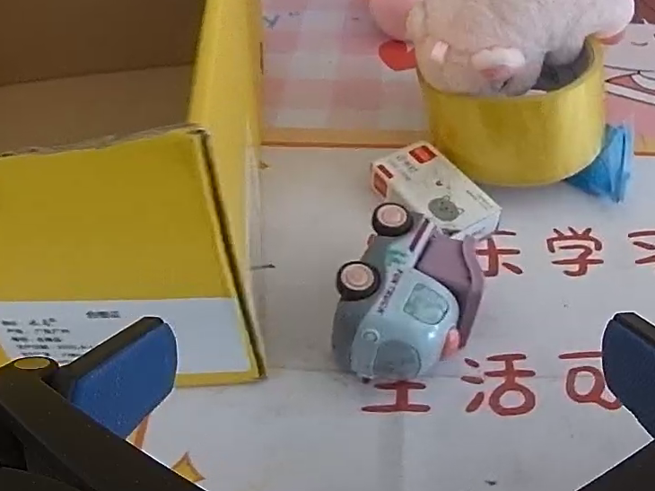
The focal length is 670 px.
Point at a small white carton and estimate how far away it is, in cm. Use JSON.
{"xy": [437, 191], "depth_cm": 28.3}
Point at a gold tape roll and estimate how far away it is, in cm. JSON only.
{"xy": [512, 128], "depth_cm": 27.6}
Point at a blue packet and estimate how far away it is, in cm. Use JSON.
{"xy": [606, 163], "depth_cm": 29.5}
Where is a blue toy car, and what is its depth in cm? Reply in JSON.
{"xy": [405, 304], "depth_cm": 21.3}
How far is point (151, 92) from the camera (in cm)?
35.2
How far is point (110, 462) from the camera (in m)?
0.068
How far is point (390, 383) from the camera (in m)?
0.231
